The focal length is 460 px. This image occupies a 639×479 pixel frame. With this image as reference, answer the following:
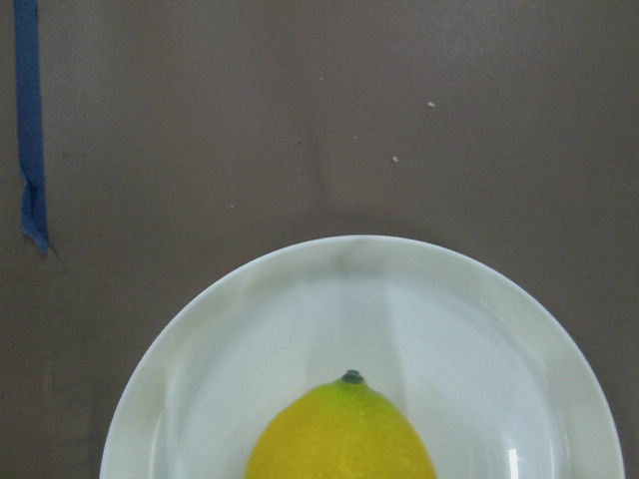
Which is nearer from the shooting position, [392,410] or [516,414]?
[392,410]

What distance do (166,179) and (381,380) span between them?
0.119 m

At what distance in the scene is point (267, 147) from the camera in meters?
0.192

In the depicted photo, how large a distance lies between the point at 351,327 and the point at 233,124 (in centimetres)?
9.6

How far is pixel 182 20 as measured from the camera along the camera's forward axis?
194 millimetres

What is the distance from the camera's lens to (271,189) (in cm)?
19.1

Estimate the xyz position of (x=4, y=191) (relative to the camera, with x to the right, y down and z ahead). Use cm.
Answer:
(-12.8, -2.1, 18.7)

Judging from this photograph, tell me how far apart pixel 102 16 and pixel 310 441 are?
0.185 m

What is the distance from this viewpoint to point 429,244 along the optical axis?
17.4 cm

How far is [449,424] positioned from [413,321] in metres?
0.043

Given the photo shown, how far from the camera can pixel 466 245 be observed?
0.192 m

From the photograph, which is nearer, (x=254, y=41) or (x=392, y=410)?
(x=392, y=410)

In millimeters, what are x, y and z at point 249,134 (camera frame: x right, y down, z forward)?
(-29, -45, 192)

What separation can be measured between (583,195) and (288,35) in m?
0.141

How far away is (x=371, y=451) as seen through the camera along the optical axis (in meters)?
0.133

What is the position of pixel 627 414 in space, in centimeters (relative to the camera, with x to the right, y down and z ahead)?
(12.6, 7.1, 19.0)

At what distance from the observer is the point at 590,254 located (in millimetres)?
194

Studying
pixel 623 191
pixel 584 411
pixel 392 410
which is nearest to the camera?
pixel 392 410

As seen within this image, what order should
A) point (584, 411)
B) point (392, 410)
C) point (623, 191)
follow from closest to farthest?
point (392, 410) → point (584, 411) → point (623, 191)

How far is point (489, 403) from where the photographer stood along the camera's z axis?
0.183m

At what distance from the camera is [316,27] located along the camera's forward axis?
196 mm

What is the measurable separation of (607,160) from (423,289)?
0.323 ft

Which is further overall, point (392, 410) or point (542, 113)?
point (542, 113)
